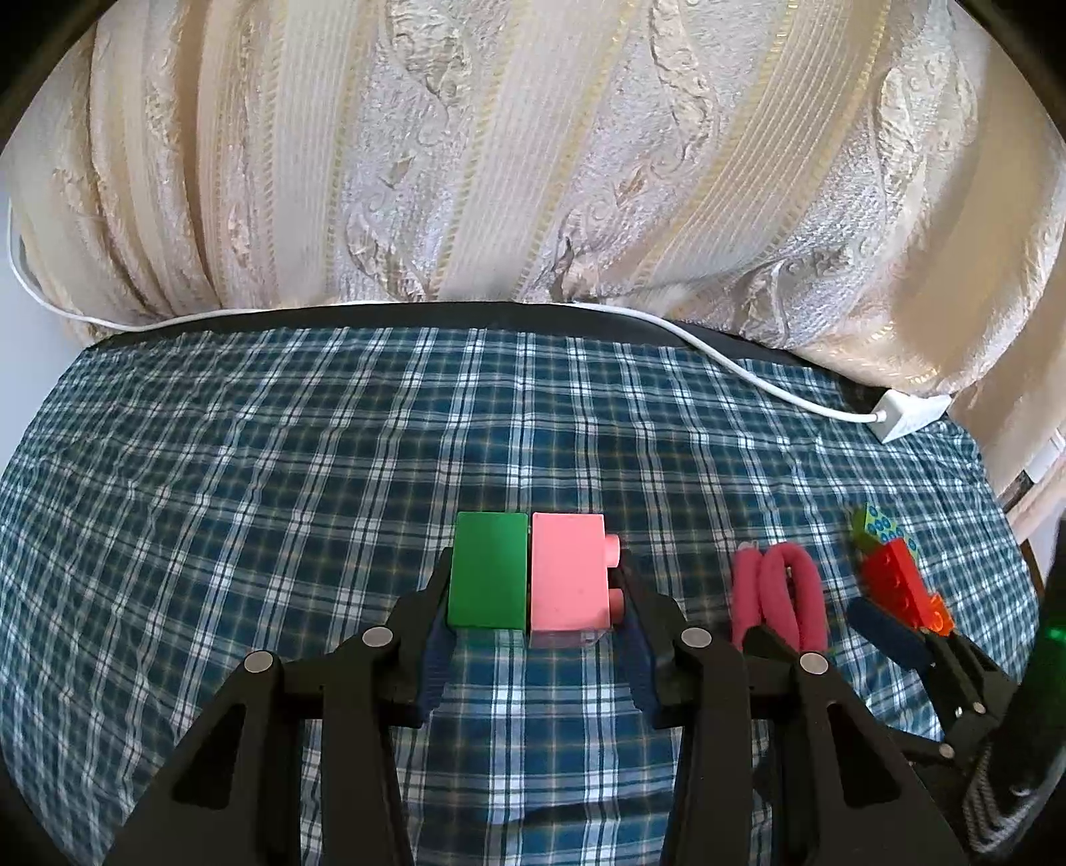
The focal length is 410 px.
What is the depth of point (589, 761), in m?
0.131
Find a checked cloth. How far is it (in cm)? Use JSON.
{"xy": [205, 497], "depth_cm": 18.8}
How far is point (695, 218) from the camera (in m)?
0.246
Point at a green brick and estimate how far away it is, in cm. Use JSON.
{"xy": [490, 551], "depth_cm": 10.1}
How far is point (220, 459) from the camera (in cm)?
20.7
